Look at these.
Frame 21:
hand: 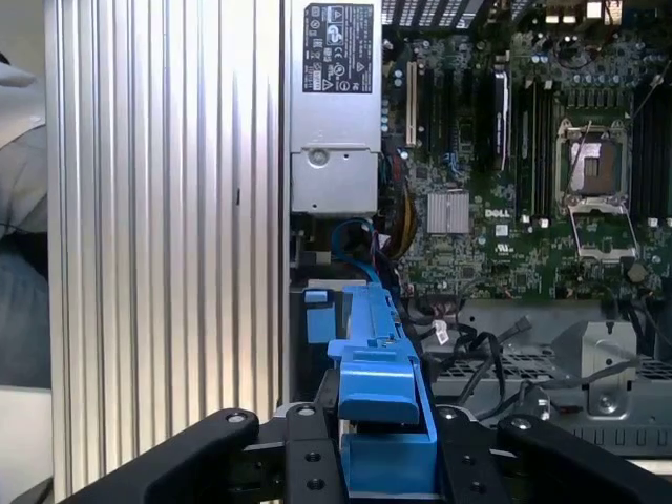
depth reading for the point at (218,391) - 483 millimetres.
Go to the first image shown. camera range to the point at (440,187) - 441 millimetres.
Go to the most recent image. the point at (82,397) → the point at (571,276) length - 576 millimetres.
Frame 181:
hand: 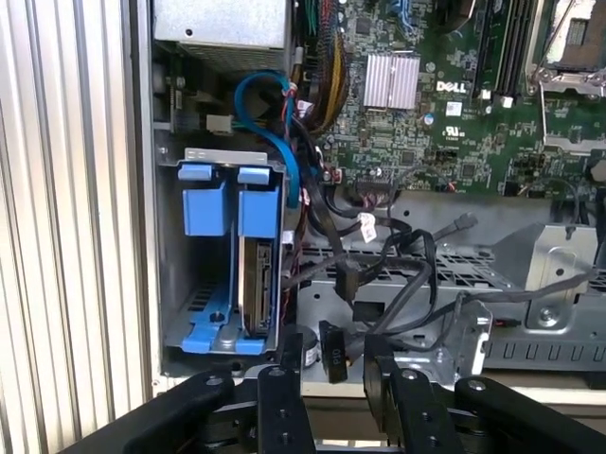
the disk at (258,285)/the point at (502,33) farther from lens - The point at (502,33).
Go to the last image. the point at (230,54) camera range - 195 millimetres.
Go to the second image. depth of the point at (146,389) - 417 millimetres.
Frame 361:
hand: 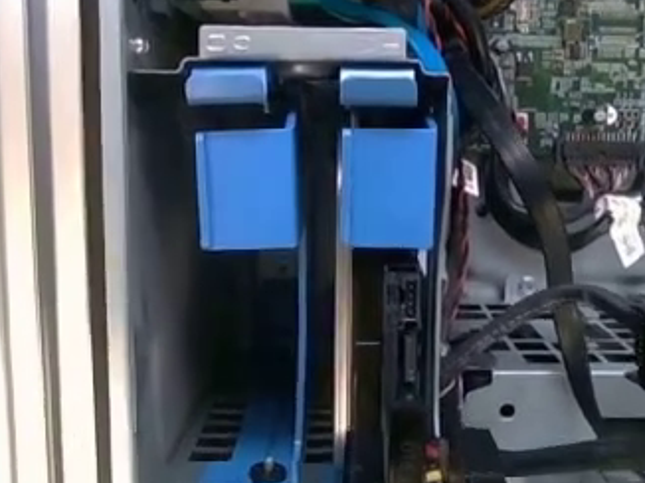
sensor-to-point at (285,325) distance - 311 millimetres.
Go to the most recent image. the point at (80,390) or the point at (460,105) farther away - The point at (80,390).
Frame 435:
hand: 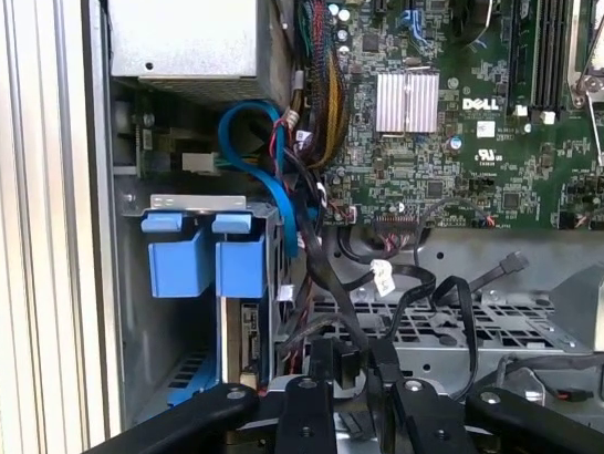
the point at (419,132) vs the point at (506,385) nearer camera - The point at (506,385).
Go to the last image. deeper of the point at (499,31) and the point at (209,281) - The point at (499,31).
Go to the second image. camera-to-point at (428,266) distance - 280 millimetres.
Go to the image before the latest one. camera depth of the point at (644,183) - 284 millimetres.
